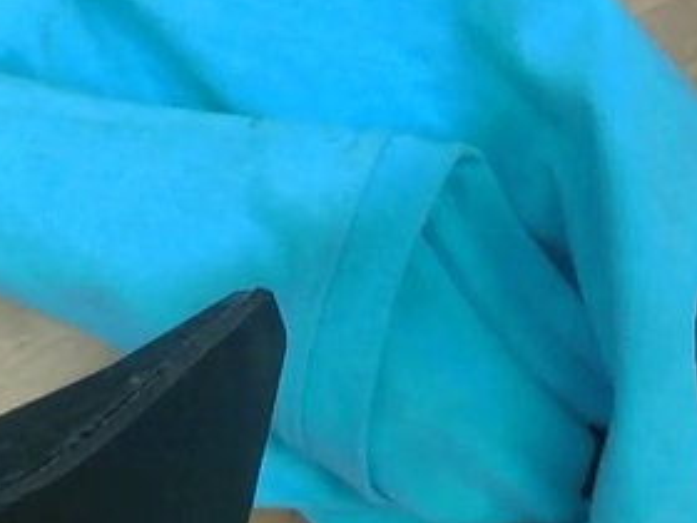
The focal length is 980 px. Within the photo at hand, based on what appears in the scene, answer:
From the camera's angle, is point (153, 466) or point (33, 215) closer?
point (153, 466)

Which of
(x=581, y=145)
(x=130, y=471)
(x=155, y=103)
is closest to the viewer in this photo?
(x=130, y=471)

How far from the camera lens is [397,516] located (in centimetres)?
25.8

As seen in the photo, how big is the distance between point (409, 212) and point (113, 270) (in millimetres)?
66

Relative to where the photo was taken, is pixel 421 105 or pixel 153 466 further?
pixel 421 105

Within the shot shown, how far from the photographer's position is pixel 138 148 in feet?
0.737

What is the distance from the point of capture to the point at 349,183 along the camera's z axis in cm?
22.6

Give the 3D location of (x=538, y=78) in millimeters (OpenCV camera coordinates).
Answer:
(44, -43, 222)

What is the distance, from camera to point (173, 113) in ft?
0.742

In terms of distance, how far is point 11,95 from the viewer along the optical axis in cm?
22.2

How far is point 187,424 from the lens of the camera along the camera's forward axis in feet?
0.318

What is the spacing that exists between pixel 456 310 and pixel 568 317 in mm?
29

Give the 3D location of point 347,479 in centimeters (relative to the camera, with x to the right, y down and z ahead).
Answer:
(0.1, 5.2, 24.0)

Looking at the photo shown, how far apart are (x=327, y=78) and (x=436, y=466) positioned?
0.321 ft

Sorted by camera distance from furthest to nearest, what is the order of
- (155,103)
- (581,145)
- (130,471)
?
(155,103) → (581,145) → (130,471)

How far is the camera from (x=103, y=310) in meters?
0.235

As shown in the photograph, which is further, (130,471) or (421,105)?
(421,105)

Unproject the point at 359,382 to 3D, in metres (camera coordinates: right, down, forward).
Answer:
(0.003, 0.028, 0.230)

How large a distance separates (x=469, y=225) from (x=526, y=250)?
0.63 inches

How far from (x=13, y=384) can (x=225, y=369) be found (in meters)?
0.162

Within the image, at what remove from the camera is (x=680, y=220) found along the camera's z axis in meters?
0.214

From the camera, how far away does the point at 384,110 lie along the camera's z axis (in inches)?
9.62

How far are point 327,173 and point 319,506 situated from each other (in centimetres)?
8.6
